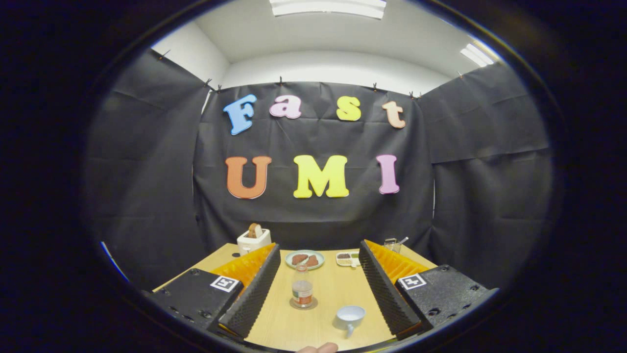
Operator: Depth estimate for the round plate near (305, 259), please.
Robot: 72.6 cm.
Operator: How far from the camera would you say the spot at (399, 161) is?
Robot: 106.4 cm.
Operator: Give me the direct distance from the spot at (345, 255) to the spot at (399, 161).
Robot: 82.8 cm.
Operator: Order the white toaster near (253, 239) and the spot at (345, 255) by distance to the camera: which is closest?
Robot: The white toaster near (253, 239).
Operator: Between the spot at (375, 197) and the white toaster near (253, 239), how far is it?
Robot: 79.6 cm.
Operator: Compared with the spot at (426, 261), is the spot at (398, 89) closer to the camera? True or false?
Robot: False.
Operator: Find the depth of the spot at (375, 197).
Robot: 102.4 cm.
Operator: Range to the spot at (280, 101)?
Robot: 105.0 cm.
